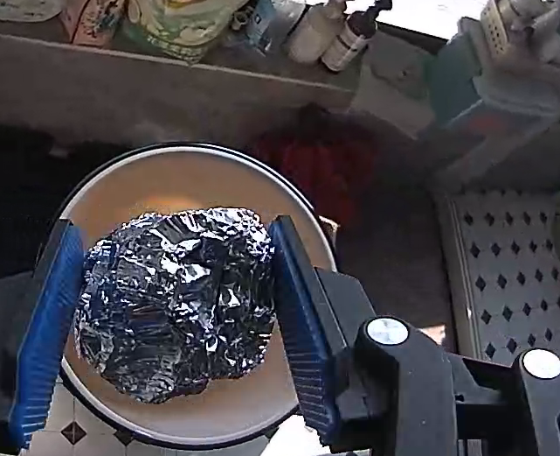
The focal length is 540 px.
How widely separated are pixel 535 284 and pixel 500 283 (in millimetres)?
178

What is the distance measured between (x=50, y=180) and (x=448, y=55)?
84.7 cm

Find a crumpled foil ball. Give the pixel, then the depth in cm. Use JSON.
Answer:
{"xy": [180, 303], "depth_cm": 11.6}

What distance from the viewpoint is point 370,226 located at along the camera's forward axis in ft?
4.53

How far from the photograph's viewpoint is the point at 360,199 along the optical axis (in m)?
1.39

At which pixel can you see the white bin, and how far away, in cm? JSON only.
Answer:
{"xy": [85, 201], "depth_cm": 38.8}

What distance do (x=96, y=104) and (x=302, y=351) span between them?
36.87 inches

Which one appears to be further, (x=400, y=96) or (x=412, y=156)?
(x=412, y=156)

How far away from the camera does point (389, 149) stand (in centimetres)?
123.5

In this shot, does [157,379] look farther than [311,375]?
Yes

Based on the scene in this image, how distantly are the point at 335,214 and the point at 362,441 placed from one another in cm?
108.3

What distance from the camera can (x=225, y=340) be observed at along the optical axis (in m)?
0.12

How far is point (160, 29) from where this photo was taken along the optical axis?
753 millimetres

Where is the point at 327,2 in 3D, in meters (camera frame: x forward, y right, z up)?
(0.837, 0.088, 0.367)

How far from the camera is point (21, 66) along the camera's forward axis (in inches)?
30.98

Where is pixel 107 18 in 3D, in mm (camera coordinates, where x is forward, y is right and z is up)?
(741, -260, 314)

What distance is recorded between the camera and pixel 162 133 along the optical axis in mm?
1068

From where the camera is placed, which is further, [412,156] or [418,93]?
[412,156]

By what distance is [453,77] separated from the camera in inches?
39.29
